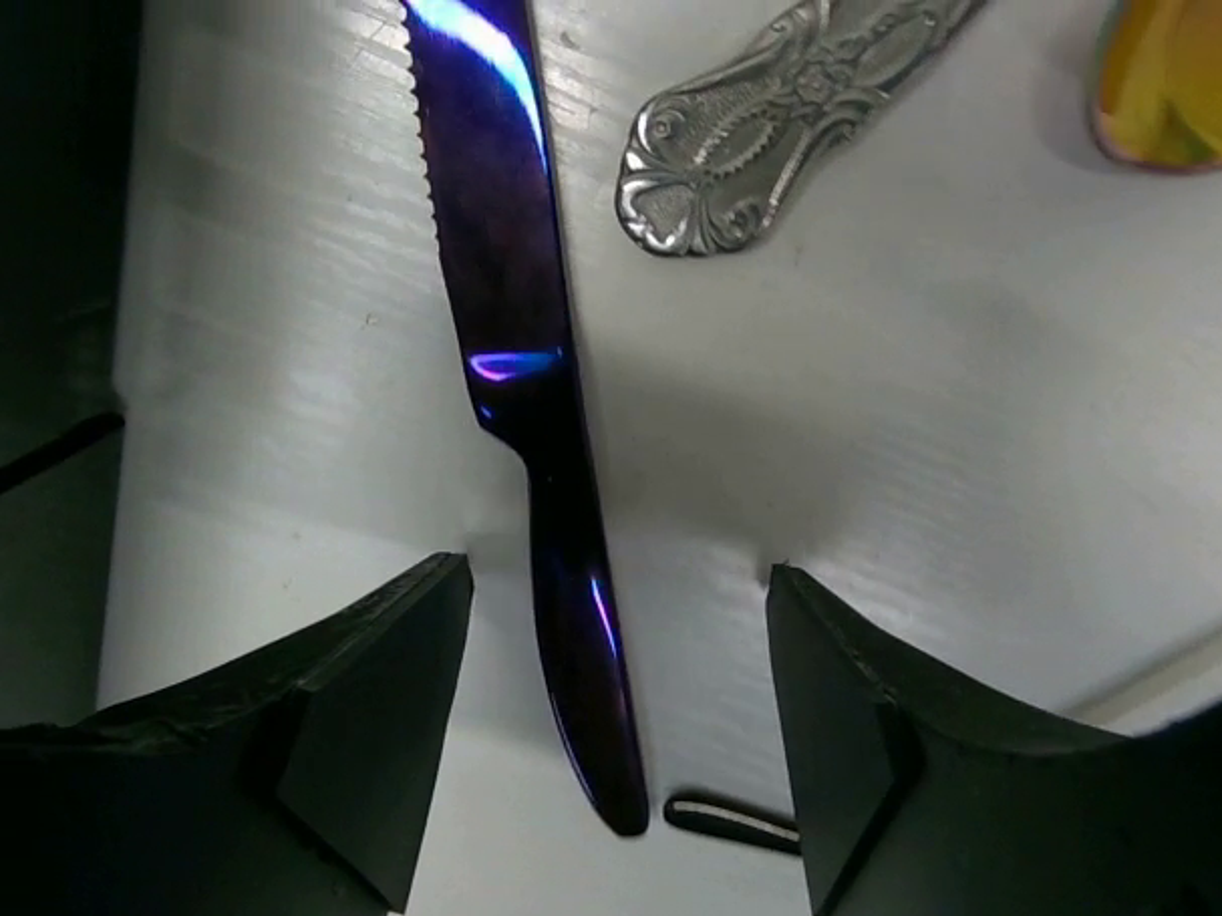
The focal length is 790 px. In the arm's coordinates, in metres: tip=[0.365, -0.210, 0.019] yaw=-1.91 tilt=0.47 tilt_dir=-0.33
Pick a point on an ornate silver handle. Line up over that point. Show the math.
Ornate silver handle: pixel (721, 141)
Going straight down, the gripper lands at: (613, 568)
Gap right in the image: about 0.018 m
Gap up in the image: about 0.076 m
Image right, in the arm's axes = (cos(yaw), sin(yaw)) = (cos(-1.91), sin(-1.91)) = (-0.333, -0.943)
Image up, in the arm's axes = (-sin(yaw), cos(yaw)) = (0.943, -0.333)
Move = gap right * image right + gap up * image up = 0.018 * (-0.333, -0.943) + 0.076 * (0.943, -0.333) = (0.066, -0.042) m
Goal = tip + move = (0.365, -0.210) + (0.066, -0.042) = (0.431, -0.252) m
Length of the move = sqrt(0.066^2 + (-0.042)^2) = 0.078 m
Lined up already (within 0.02 m)? 0.078 >= 0.02, so no
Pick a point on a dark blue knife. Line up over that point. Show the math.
Dark blue knife: pixel (476, 75)
Going straight down, the gripper lands at: (613, 568)
Gap right in the image: about -0.020 m
Gap up in the image: about 0.085 m
Image right, in the arm's axes = (cos(yaw), sin(yaw)) = (cos(-1.91), sin(-1.91)) = (-0.333, -0.943)
Image up, in the arm's axes = (-sin(yaw), cos(yaw)) = (0.943, -0.333)
Move = gap right * image right + gap up * image up = -0.020 * (-0.333, -0.943) + 0.085 * (0.943, -0.333) = (0.087, -0.009) m
Goal = tip + move = (0.365, -0.210) + (0.087, -0.009) = (0.452, -0.219) m
Length of the move = sqrt(0.087^2 + (-0.009)^2) = 0.087 m
Lined up already (within 0.02 m)? 0.087 >= 0.02, so no
